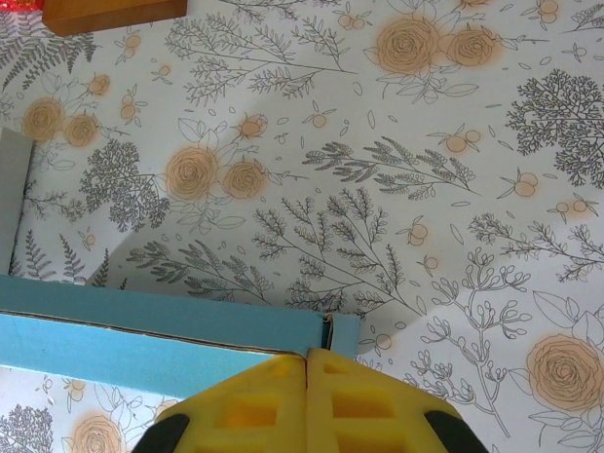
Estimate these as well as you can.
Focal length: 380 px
Checking: how far is the surface at (88,183) from my camera right now (mm)?
=> Approximately 290mm
what depth is the surface at (331,104) at
(in mm)
=> Approximately 260mm
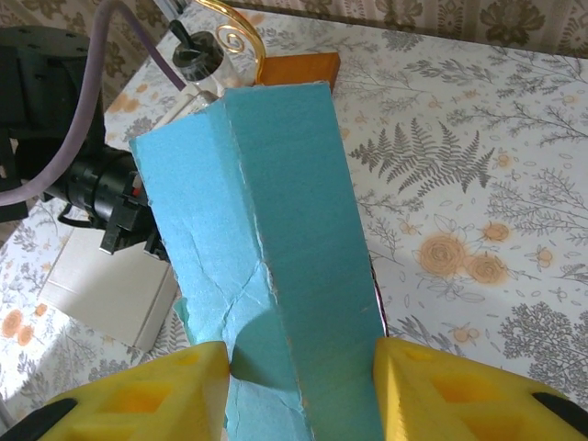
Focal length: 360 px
Checking: how far is the surface at (367,206) from my camera right now (mm)?
=> Approximately 407mm
what depth is the surface at (238,101) at
(in mm)
=> Approximately 71mm
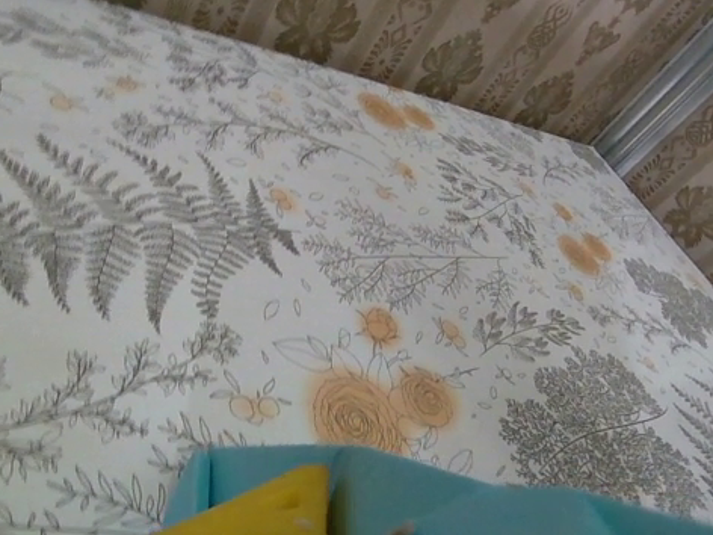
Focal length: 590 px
Checking: how far is the surface at (124,186) from my camera right now (mm)?
=> Approximately 244mm
what depth is the surface at (657,414) at
(in mm)
=> Approximately 354mm
